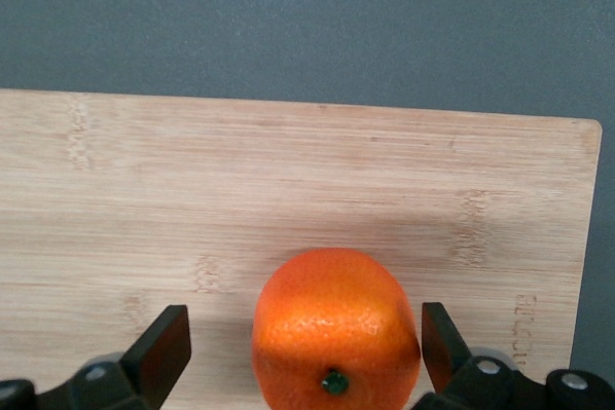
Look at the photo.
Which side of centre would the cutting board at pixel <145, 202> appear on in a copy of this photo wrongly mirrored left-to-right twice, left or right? Left
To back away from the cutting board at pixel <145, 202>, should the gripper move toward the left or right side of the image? Right
